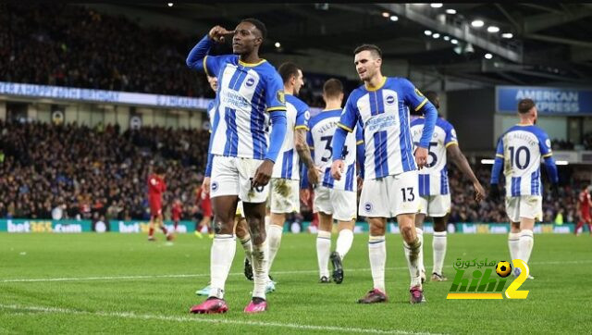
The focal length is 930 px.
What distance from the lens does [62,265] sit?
49.2 feet

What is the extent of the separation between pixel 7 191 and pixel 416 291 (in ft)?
101

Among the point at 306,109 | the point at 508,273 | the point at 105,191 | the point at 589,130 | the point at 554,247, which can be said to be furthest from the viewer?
the point at 589,130

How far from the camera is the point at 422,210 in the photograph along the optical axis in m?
12.6

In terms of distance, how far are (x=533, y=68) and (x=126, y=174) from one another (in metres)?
32.8

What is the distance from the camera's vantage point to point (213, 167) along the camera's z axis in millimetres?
7977

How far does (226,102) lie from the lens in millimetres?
8016

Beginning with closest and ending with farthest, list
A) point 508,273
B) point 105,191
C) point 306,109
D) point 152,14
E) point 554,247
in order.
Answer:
point 508,273, point 306,109, point 554,247, point 105,191, point 152,14

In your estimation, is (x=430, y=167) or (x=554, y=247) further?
(x=554, y=247)

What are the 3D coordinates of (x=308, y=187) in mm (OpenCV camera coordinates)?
(176, 280, 13109)

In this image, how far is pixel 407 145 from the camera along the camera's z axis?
31.0ft

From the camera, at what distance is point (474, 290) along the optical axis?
970cm

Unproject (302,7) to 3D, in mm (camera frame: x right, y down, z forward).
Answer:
(381, -8756, 51031)

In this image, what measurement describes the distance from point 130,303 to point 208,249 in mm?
13694

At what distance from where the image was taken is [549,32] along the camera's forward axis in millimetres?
54062

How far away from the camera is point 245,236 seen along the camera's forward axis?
428 inches

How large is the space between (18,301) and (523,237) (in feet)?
25.0

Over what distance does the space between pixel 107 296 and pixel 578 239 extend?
1149 inches

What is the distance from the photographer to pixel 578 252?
76.0ft

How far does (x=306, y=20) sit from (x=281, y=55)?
6.31 meters

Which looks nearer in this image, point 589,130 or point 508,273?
point 508,273

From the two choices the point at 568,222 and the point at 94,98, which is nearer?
the point at 94,98

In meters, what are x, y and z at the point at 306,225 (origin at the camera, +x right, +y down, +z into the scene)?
(0.51, 2.77, 44.50)
